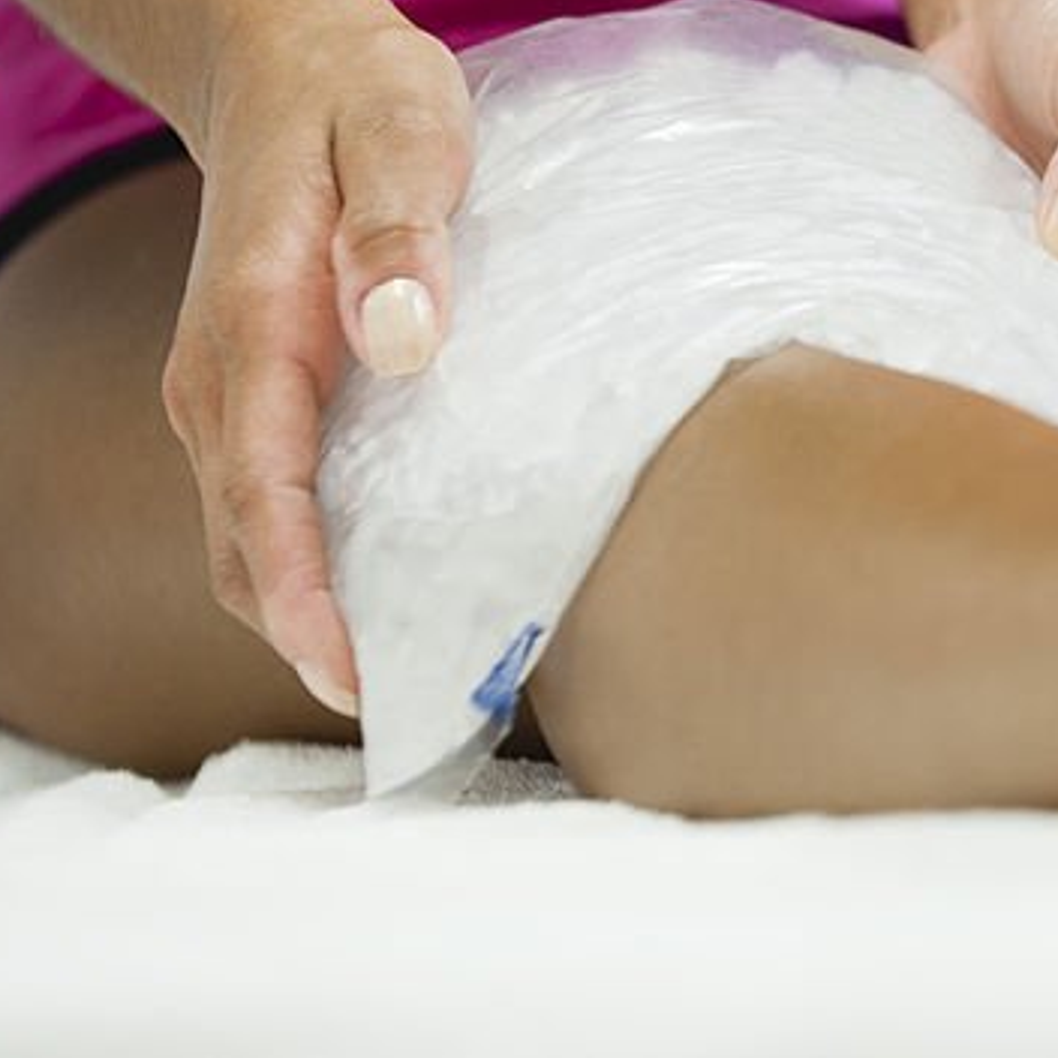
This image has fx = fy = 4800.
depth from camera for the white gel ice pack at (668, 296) 1.153 meters
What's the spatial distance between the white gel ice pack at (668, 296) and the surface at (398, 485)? 0.079 meters
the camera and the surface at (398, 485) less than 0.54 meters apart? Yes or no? no
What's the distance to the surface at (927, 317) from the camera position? 1.149 meters
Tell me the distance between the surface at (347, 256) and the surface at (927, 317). 0.144 meters
